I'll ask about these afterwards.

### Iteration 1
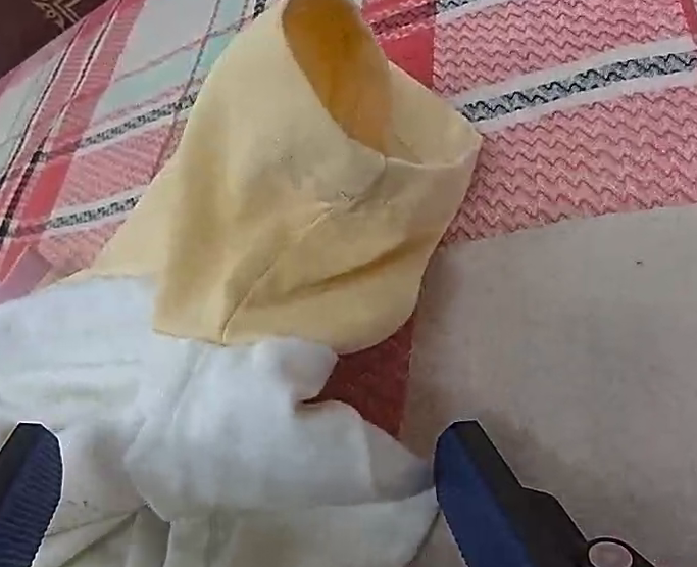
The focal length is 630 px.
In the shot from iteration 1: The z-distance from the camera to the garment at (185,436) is 13.1 cm.

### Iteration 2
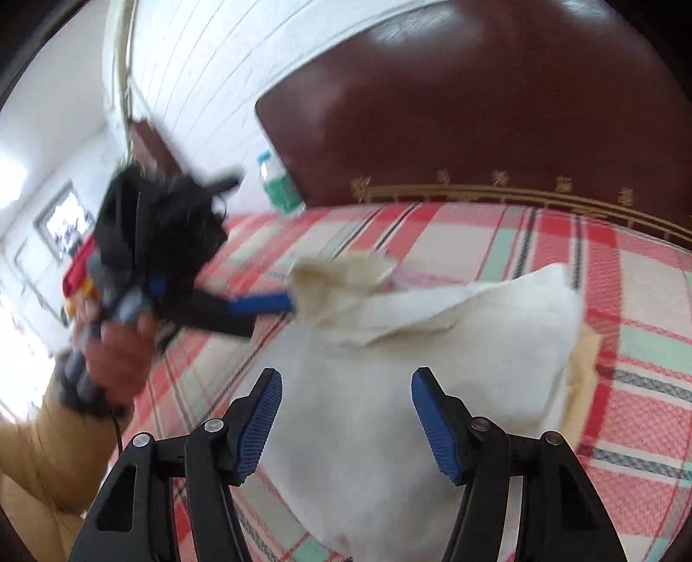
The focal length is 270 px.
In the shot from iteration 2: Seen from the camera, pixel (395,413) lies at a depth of 14.9 cm.
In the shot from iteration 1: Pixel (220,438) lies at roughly 12.7 cm from the camera.
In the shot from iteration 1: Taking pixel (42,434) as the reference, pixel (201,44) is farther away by 17.2 cm.
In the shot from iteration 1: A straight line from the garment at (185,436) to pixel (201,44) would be 20.7 cm long.
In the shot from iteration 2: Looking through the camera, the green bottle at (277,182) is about 48.4 cm away.
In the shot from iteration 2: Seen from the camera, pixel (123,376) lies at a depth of 12.9 cm.
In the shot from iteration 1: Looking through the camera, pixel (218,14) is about 27.9 cm away.
